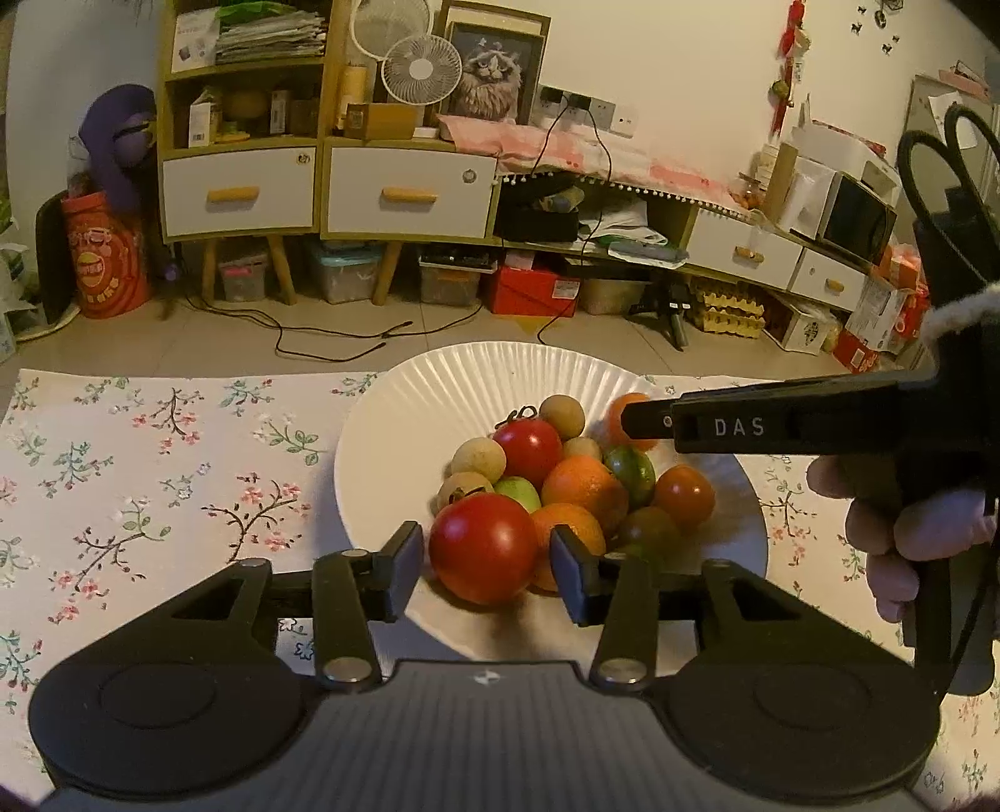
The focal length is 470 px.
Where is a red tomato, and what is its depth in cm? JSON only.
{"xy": [484, 539], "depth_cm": 15.0}
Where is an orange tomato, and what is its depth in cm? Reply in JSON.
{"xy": [685, 495], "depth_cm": 20.3}
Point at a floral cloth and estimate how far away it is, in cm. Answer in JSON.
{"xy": [133, 489], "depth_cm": 19.5}
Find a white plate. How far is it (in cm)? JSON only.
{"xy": [445, 396], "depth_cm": 24.9}
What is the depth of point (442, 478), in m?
0.22
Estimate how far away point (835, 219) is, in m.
1.05
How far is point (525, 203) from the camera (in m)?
0.95
